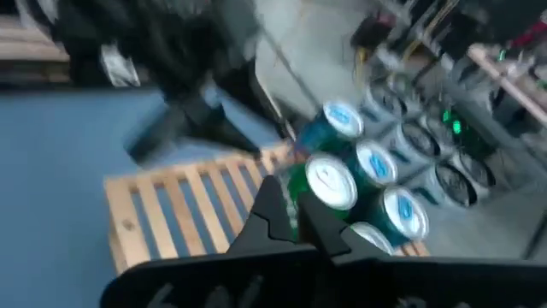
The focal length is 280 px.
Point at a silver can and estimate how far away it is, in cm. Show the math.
Pixel: (408, 141)
Edge pixels: (398, 124), (422, 168)
Size in the image = √((422 − 398)² + (168 − 124)²) = 50 px
Real size ≈ 5.3 cm
Depth = focal length × real size ÷ size in the image = 280 × 5.3 ÷ 50 = 29.7 cm
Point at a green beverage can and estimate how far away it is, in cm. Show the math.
Pixel: (335, 127)
Edge pixels: (312, 120), (340, 149)
Size in the image = √((340 − 312)² + (149 − 120)²) = 40 px
Real size ≈ 4.4 cm
Depth = focal length × real size ÷ size in the image = 280 × 4.4 ÷ 40 = 30.8 cm
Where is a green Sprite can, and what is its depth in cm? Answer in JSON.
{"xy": [321, 176], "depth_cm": 25.3}
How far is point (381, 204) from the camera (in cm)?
25.6
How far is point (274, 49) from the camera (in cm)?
246.6
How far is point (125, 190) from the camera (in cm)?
29.1
